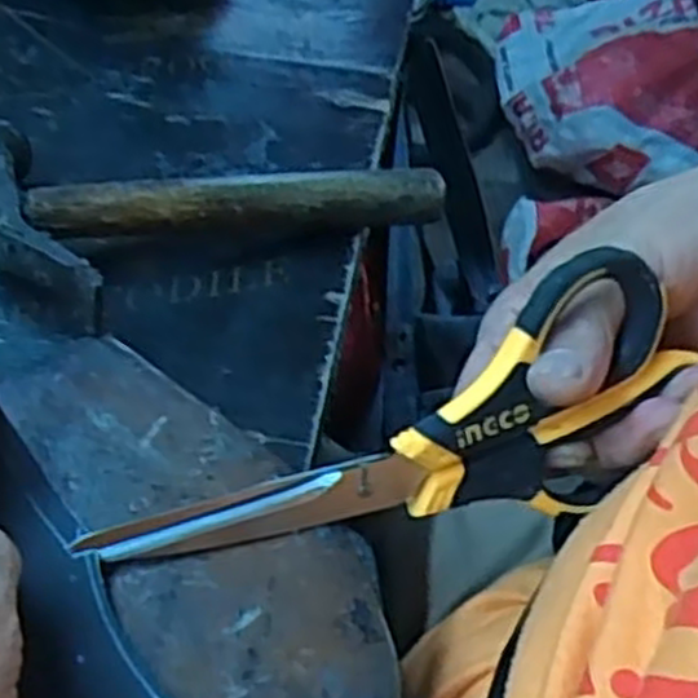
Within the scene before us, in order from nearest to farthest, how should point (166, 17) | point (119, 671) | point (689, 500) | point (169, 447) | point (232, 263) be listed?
point (689, 500)
point (119, 671)
point (169, 447)
point (232, 263)
point (166, 17)

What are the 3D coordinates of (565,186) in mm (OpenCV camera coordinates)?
(326, -245, 1546)

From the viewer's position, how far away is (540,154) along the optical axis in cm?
155.7

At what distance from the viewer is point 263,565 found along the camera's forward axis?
0.28 metres

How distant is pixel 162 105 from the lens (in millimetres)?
447

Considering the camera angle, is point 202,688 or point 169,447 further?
point 169,447

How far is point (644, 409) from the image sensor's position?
0.32m

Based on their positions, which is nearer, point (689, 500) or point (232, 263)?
point (689, 500)

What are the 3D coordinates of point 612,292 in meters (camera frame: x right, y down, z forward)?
(0.079, -0.016, 0.306)

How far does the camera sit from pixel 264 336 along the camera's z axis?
362 mm

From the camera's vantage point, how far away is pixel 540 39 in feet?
5.46

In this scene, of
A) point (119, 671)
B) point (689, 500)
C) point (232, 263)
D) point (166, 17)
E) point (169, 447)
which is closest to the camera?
point (689, 500)

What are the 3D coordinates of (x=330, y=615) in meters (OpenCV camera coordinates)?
(-0.006, 0.075, 0.268)

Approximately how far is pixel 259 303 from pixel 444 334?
528 millimetres

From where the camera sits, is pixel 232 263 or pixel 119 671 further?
pixel 232 263

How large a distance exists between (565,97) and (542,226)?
21.7 centimetres

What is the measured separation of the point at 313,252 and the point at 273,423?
8.9 centimetres

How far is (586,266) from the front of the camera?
295 millimetres

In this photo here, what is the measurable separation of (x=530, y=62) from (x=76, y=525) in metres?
1.53

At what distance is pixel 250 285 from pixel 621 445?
0.15m

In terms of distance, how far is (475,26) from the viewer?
72.73 inches

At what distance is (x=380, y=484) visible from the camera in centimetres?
29.0

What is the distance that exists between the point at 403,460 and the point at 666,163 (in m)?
1.38
